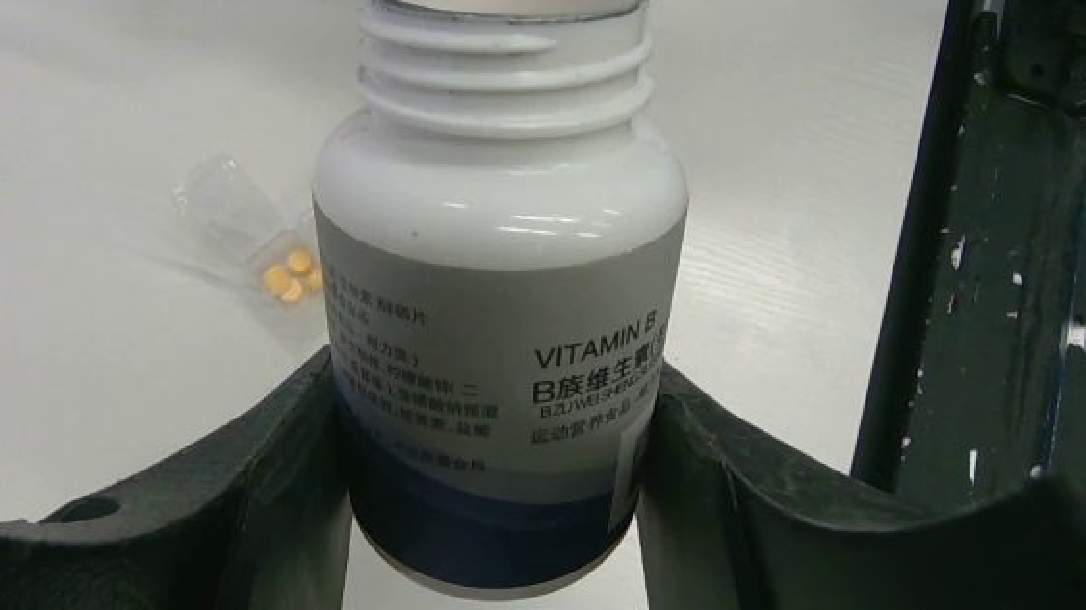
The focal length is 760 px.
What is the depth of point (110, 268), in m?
0.324
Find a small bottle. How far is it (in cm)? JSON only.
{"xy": [499, 199], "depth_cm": 8.3}
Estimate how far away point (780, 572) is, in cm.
6.4
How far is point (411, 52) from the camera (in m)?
0.079
